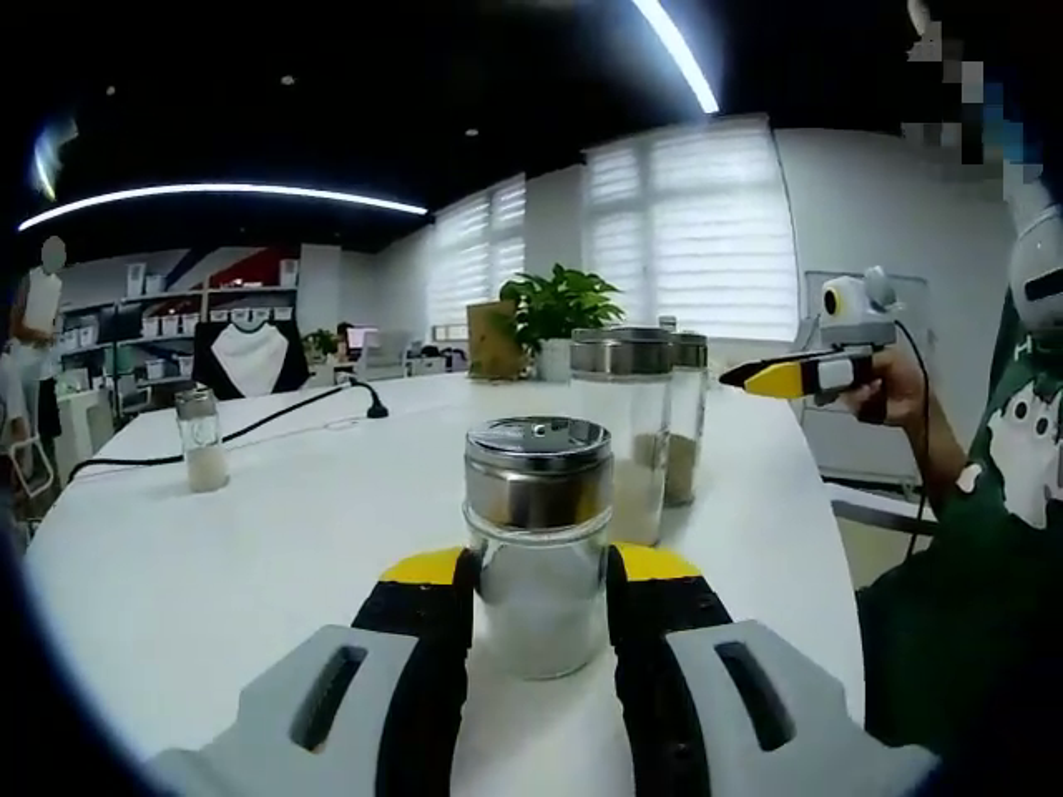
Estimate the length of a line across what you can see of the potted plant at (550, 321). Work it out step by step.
Physical size ≈ 33.7 cm
Opposite edges: (517, 342), (610, 285)
Size in pixels = √((610 − 517)² + (342 − 285)²) = 109 px
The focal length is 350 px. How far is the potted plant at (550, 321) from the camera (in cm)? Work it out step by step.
Distance = focal length × physical size ÷ size in pixels = 350 × 33.7 ÷ 109 = 108.2 cm
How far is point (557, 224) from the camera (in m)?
2.838
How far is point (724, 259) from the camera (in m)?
2.074
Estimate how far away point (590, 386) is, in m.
0.168
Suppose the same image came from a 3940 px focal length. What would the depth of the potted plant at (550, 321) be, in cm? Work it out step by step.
Distance = focal length × physical size ÷ size in pixels = 3940 × 33.7 ÷ 109 = 1218.1 cm
